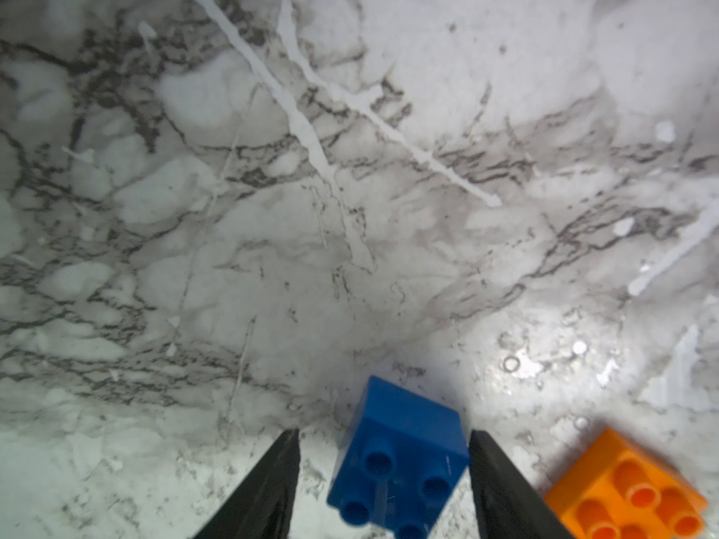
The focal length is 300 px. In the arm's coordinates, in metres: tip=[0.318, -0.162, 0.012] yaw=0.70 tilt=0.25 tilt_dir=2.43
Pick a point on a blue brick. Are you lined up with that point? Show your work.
Blue brick: pixel (397, 459)
Going straight down, the gripper lands at: (379, 445)
Gap right in the image ≈ 0.005 m
Gap up in the image ≈ 0.013 m (as if seen from straight overhead; perspective puts the point's pixel below the landing spot)
Image right, in the arm's axes = (cos(yaw), sin(yaw)) = (cos(0.70), sin(0.70)) = (0.765, 0.644)
Image up, in the arm's axes = (-sin(yaw), cos(yaw)) = (-0.644, 0.765)
Move = gap right × image right + gap up × image up = 0.005 × (0.765, 0.644) + 0.013 × (-0.644, 0.765) = (-0.005, 0.013) m
Goal = tip + move = (0.318, -0.162) + (-0.005, 0.013) = (0.313, -0.149) m
Distance to move = √((-0.005)² + 0.013²) = 0.014 m
Lined up (within 0.02 m)? 0.014 < 0.02, so yes
